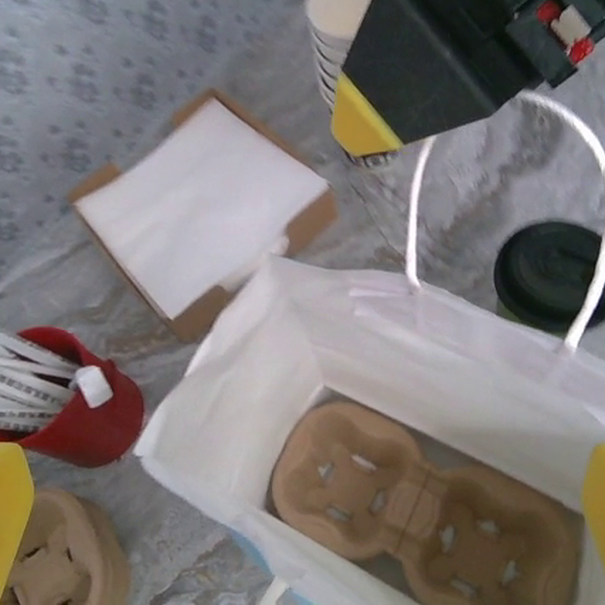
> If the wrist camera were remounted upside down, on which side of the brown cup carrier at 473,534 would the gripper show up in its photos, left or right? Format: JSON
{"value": "right"}
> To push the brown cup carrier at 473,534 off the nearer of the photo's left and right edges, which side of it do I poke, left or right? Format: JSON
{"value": "left"}
